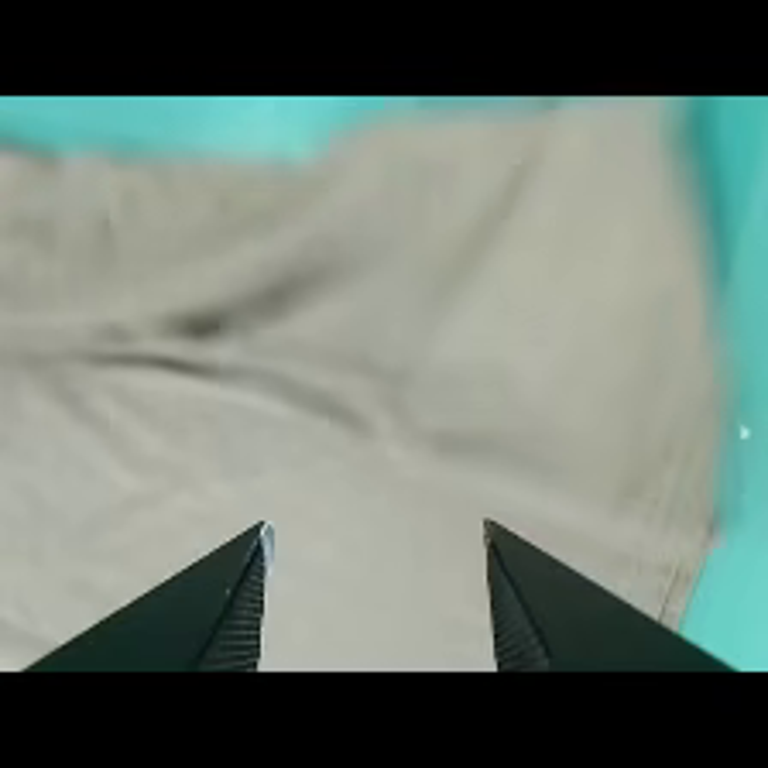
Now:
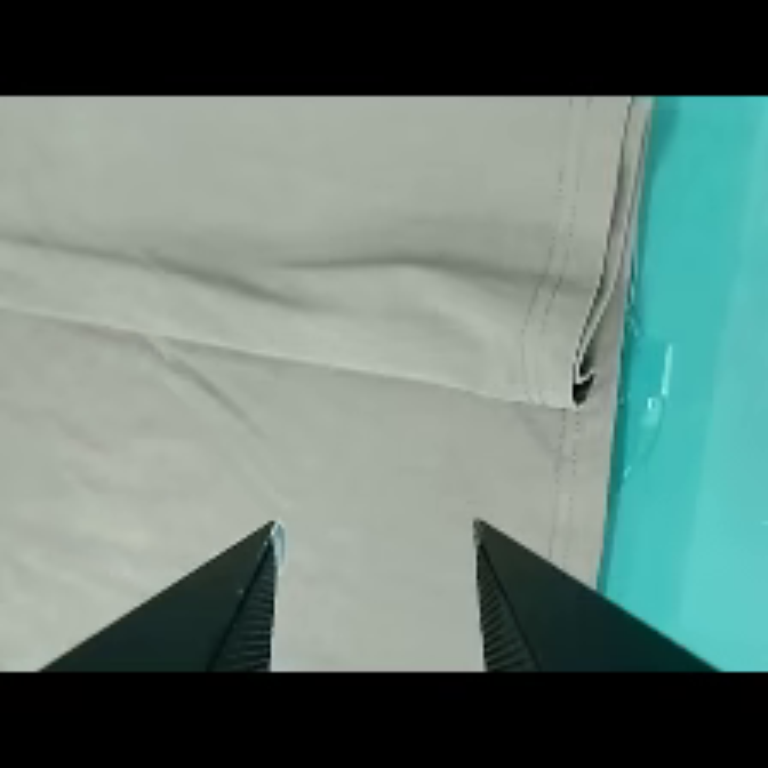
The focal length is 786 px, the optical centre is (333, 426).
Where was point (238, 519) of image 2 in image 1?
out of view
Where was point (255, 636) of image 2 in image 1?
on the gripper
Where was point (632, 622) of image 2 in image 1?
on the gripper
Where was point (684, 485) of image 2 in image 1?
out of view
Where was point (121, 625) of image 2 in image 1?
on the gripper
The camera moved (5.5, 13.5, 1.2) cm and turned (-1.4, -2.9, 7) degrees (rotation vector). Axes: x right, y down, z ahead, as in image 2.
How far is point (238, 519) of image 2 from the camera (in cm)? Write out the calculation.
Same point in image 1: out of view, so can't triangulate
Depth by eye ≈ 40.1 cm
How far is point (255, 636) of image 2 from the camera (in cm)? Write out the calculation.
Same point in image 1: it moves with the camera, so can't triangulate
Depth by eye ≈ 14.6 cm
